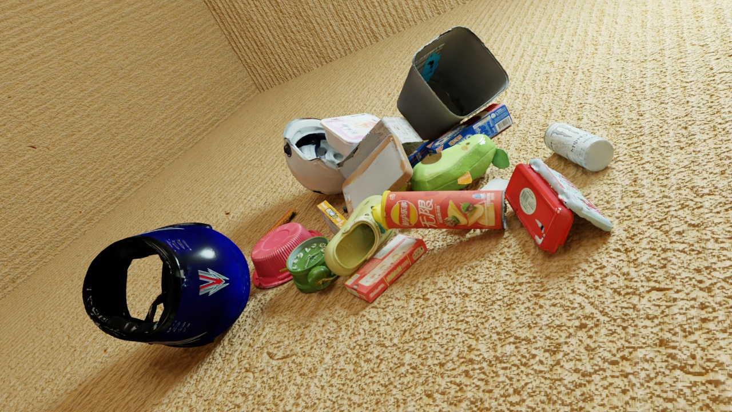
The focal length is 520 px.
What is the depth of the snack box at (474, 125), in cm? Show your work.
Opposite edges: (429, 154), (506, 106)
Real span across the line of sight ≈ 21.4 cm
Span in the image = √((506 − 429)² + (154 − 106)²) = 91 px
Depth = focal length × real span / span in the image = 520 × 21.4 / 91 = 122.3 cm
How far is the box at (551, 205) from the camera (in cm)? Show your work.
Opposite edges: (533, 159), (606, 231)
Real span across the line of sight ≈ 16.6 cm
Span in the image = √((606 − 533)² + (231 − 159)²) = 103 px
Depth = focal length × real span / span in the image = 520 × 16.6 / 103 = 83.8 cm
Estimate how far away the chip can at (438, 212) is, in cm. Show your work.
Opposite edges: (373, 209), (504, 209)
Real span across the line of sight ≈ 23.4 cm
Span in the image = 504 − 373 = 131 px
Depth = focal length × real span / span in the image = 520 × 23.4 / 131 = 92.9 cm
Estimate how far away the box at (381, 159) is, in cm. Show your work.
Opposite edges: (416, 131), (346, 207)
Real span across the line of sight ≈ 22.9 cm
Span in the image = √((416 − 346)² + (207 − 131)²) = 103 px
Depth = focal length × real span / span in the image = 520 × 22.9 / 103 = 115.6 cm
